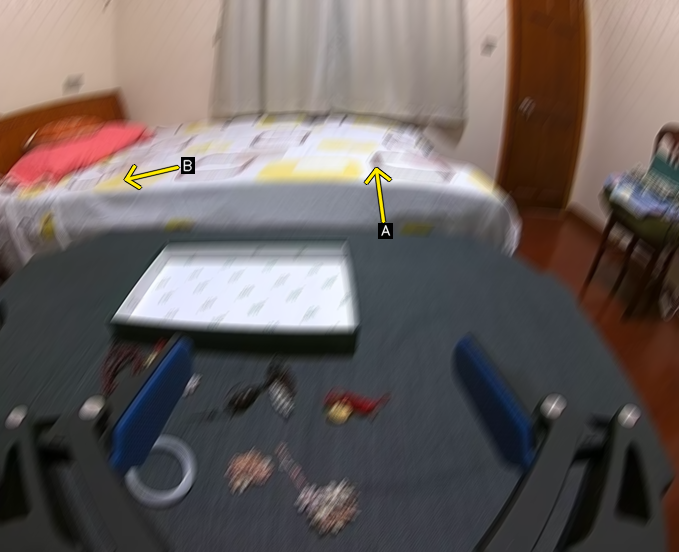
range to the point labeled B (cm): 78.7
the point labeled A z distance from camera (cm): 77.8
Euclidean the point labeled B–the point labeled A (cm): 76.0
